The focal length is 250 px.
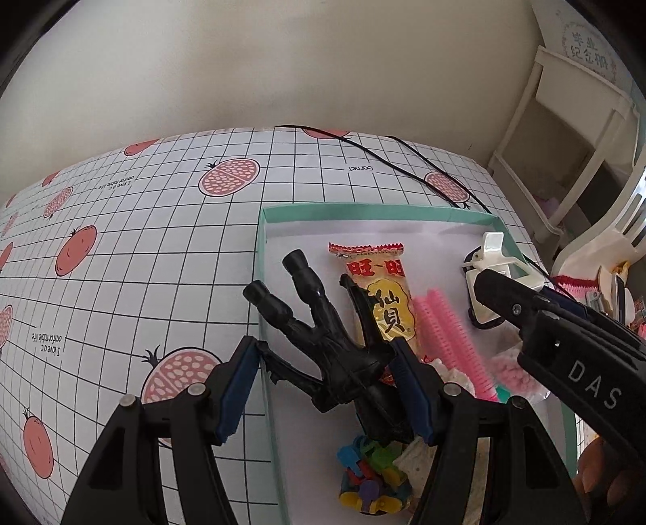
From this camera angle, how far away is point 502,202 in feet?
0.91

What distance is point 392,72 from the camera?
0.926 ft

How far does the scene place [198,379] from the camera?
13.2cm

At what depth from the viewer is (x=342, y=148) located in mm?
283

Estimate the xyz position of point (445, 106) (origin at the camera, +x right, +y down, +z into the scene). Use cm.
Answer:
(21.8, -30.4, 32.2)

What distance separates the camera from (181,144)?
26.9 centimetres

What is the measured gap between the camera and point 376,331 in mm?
106

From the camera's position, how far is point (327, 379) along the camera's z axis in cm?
10.3

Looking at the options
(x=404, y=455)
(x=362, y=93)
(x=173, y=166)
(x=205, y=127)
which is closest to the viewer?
(x=404, y=455)

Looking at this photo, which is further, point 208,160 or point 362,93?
point 362,93

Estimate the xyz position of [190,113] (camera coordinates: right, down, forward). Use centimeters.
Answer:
(-22.9, -28.6, 31.7)

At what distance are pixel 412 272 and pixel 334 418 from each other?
0.12m

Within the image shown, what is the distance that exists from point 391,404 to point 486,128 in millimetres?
513

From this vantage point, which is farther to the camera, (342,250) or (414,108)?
(414,108)

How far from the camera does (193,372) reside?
0.13 m

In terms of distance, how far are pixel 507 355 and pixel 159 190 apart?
0.34m

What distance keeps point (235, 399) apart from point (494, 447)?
0.09 m
